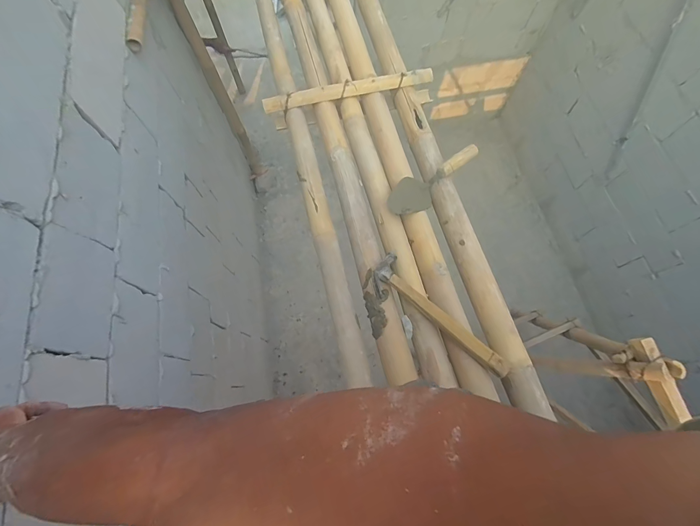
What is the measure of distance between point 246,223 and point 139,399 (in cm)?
172.0

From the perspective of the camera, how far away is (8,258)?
55.2cm

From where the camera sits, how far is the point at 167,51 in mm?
1519

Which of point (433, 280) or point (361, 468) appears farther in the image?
point (433, 280)

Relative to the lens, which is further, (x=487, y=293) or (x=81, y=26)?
(x=81, y=26)

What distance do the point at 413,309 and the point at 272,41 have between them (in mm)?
894

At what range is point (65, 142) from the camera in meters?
0.736

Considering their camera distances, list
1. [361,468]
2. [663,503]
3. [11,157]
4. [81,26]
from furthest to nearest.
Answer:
[81,26], [11,157], [361,468], [663,503]

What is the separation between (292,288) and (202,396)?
1359 millimetres

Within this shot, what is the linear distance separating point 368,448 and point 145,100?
1446 millimetres

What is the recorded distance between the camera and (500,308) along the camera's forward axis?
67.7cm

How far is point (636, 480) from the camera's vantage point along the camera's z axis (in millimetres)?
92

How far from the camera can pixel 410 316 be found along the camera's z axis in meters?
0.685

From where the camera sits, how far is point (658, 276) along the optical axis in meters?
1.904

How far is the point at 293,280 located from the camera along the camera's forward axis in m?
2.551

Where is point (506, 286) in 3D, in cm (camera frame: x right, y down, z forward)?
(117.9, 17.8, 245.4)

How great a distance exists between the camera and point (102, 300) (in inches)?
29.78

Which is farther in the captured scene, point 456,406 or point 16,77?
point 16,77

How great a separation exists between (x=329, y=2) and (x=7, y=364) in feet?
4.197

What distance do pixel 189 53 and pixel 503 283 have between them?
2.535m

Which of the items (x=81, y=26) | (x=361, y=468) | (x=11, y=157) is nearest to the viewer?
(x=361, y=468)

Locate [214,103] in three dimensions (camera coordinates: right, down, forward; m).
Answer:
(-0.897, -1.055, 2.156)

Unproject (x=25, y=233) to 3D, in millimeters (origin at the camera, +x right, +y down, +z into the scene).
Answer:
(-589, -53, 593)
